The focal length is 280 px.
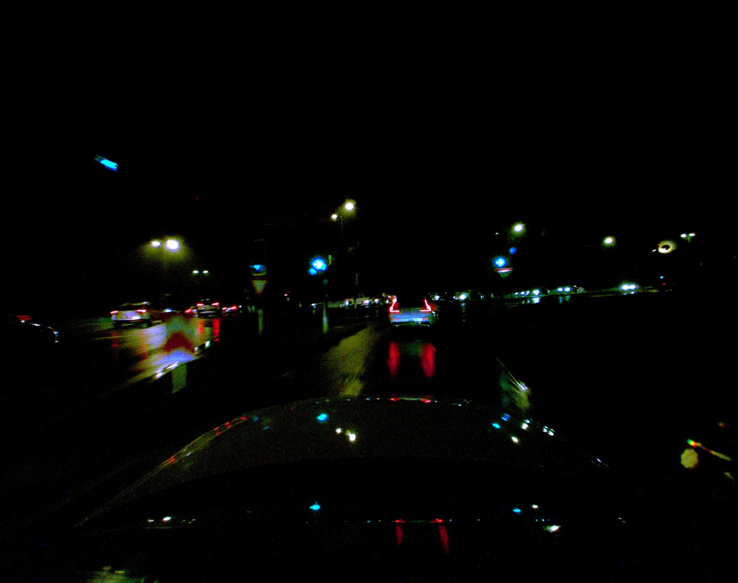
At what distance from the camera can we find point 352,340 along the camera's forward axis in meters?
9.13

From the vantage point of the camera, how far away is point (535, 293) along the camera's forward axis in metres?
45.3

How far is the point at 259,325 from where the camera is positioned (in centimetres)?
1493

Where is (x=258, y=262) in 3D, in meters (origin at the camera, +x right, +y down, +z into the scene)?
(-13.14, -3.05, 31.24)

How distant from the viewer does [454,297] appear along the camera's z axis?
3673cm

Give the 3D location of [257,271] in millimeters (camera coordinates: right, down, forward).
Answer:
(-13235, -2104, 31379)

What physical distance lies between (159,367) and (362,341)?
16.8 feet

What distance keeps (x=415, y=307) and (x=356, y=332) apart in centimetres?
256

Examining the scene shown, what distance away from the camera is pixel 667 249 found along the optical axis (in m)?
20.4

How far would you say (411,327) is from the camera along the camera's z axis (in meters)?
10.1

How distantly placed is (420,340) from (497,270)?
5793 mm

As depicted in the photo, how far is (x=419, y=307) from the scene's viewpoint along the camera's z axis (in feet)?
32.9

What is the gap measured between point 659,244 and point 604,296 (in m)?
5.18

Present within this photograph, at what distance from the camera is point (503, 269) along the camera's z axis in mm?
12090

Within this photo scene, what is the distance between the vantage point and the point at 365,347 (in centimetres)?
789

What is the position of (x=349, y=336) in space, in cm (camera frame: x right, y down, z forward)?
(-88, 164, 984)

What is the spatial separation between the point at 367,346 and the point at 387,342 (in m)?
0.87
